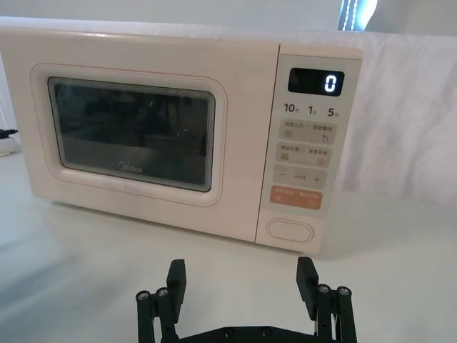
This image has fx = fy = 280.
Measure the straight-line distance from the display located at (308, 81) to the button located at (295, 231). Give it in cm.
17.4 cm
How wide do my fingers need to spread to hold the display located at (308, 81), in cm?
2.3 cm
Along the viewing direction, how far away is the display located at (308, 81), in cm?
27.9 cm
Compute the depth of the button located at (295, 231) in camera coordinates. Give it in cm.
34.3 cm
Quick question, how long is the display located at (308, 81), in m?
0.051 m
